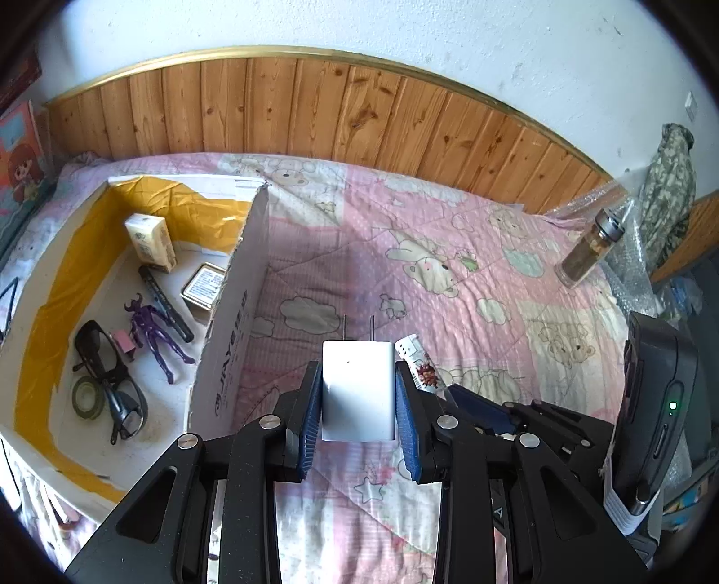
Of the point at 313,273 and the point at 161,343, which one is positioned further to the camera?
the point at 313,273

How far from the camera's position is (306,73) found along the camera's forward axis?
1.172 ft

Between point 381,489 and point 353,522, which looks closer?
point 353,522

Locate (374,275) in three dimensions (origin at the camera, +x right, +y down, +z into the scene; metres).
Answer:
(0.024, -0.029, 0.356)

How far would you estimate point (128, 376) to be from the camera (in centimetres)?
20.5

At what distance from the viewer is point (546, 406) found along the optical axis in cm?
14.9

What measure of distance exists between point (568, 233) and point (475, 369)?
1.991 feet

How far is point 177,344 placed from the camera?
0.248m

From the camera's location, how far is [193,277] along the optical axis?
24.3cm

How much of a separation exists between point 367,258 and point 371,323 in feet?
0.313

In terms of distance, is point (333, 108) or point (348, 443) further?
point (333, 108)

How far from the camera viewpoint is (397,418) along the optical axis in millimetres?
100

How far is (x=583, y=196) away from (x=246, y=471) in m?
0.864

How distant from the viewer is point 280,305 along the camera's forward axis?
0.305 metres

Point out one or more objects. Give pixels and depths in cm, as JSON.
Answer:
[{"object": "box", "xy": [234, 288], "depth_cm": 18.6}, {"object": "quilt", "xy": [450, 270], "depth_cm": 39.5}, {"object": "charger", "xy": [358, 387], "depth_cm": 10.7}]

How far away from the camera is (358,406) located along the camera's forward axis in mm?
105

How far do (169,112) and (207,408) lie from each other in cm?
56.6

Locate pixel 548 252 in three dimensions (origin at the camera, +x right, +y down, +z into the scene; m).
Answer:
(0.433, -0.102, 0.511)
